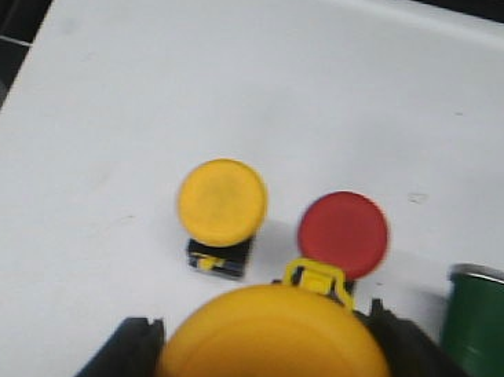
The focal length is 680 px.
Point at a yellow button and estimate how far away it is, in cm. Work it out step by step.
Pixel: (223, 196)
Edges: (178, 202), (266, 202)
Apparent span = 266 - 178 = 88 px
Actual span ≈ 3.7 cm
Distance from the camera = focal length * actual span / apparent span = 680 * 3.7 / 88 = 28.6 cm
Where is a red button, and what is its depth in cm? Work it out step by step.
Pixel: (342, 230)
Edges: (306, 211), (385, 253)
Apparent span = sqrt((385 - 306)^2 + (253 - 211)^2) = 89 px
Actual span ≈ 3.6 cm
Distance from the camera = focal length * actual span / apparent span = 680 * 3.6 / 89 = 27.5 cm
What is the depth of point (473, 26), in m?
0.39
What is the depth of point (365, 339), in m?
0.11
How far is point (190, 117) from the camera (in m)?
0.37
